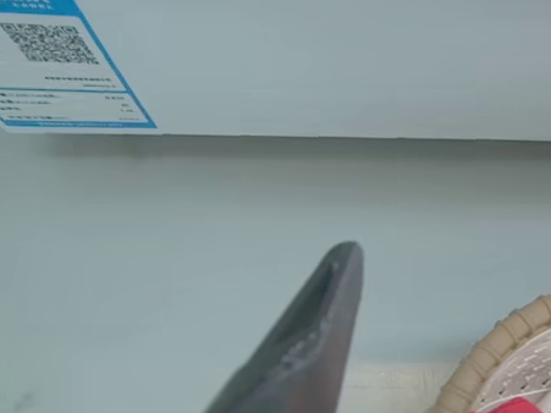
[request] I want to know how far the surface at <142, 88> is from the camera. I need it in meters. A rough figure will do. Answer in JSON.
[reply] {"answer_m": 0.28}
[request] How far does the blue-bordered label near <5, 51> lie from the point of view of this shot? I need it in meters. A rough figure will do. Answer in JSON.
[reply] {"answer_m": 0.26}
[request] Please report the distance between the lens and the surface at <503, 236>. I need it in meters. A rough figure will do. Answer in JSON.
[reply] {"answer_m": 0.33}
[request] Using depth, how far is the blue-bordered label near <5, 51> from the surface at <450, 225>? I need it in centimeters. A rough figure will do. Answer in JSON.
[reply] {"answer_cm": 21}
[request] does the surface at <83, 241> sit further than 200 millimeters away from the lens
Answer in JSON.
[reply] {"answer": true}
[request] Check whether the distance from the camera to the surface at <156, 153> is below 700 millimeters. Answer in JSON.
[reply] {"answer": true}
